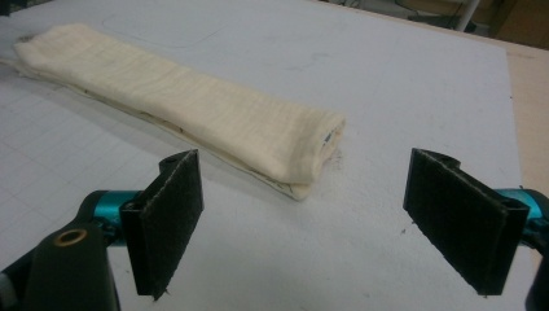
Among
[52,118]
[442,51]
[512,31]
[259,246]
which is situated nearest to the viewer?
[259,246]

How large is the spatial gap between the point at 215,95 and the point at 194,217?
148 mm

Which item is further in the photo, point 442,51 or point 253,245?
point 442,51

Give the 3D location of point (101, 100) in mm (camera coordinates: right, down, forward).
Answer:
(-149, -48, 243)

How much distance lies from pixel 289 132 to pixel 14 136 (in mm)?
207

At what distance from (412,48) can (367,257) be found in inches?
11.15

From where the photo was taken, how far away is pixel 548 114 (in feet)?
0.86

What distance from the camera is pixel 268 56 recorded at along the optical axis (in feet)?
1.02

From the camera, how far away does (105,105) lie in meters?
0.24

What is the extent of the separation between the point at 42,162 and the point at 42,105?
0.07 metres

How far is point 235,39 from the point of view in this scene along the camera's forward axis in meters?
0.34

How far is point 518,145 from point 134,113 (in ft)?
1.04

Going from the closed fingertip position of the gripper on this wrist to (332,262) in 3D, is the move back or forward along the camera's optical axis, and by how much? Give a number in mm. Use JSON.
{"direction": "forward", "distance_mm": 43}

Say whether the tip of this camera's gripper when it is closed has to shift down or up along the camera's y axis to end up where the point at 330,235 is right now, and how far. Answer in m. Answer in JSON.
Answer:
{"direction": "down", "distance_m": 0.039}

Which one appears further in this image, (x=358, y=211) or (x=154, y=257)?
(x=358, y=211)

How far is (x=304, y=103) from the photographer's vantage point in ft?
0.83

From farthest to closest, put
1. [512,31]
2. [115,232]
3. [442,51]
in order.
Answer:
1. [512,31]
2. [442,51]
3. [115,232]

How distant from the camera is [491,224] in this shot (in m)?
0.07

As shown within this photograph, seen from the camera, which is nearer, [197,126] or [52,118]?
[197,126]

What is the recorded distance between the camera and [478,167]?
208 mm

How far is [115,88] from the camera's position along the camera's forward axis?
0.22m

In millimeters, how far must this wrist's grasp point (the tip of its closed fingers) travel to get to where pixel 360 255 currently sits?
78

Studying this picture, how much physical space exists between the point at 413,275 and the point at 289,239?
7.0cm

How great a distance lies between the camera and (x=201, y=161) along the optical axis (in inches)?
7.95

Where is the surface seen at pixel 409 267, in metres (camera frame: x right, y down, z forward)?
(0.076, 0.062, 0.155)

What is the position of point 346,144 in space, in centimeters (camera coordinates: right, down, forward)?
(5.7, -0.9, 21.9)

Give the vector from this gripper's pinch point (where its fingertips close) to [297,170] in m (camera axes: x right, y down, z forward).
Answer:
(0.006, 0.001, 0.065)
